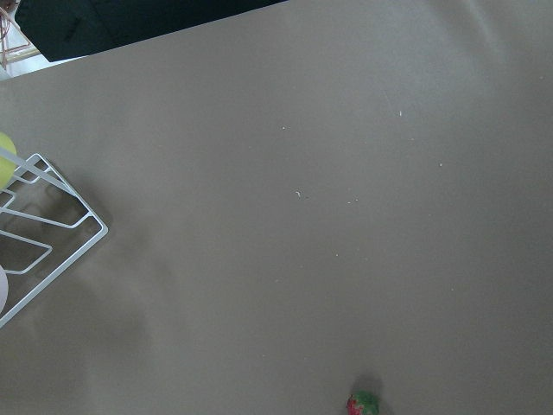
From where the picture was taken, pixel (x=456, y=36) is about 53 cm away.
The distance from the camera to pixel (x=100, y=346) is 43 cm.
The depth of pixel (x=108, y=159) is 49 cm.
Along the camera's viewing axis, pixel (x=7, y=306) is 44 cm out.
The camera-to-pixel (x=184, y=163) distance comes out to 49 cm.
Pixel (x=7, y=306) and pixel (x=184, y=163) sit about 25 cm from each other.
